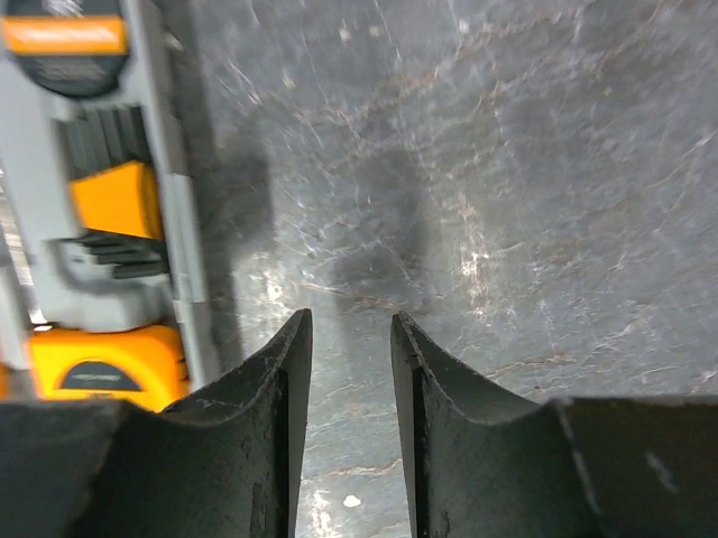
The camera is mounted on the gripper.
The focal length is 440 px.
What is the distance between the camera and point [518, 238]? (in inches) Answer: Roughly 6.5 in
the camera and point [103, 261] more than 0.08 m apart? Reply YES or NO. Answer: YES
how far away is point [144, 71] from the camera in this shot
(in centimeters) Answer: Roughly 14.3 cm
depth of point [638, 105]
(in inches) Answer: Roughly 5.9 in
